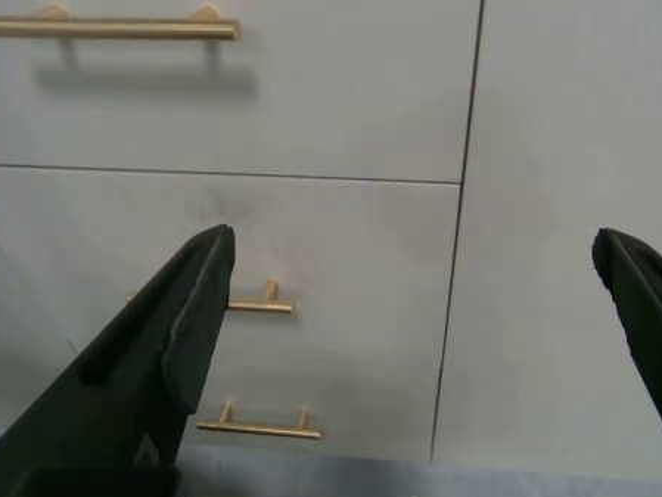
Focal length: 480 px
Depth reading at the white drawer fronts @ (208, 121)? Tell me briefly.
30.7 cm or so.
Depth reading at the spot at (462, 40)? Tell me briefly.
24.3 cm or so.
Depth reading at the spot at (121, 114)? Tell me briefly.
31.6 cm or so.
